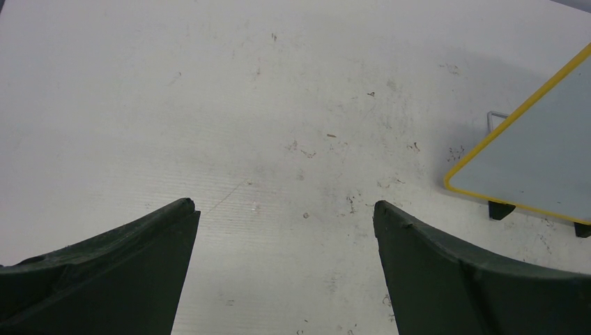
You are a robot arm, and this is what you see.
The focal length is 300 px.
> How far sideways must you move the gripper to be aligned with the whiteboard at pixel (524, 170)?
Should be 28.3 cm to the right.
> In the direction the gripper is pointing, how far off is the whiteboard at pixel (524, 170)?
Close to 15.1 cm.
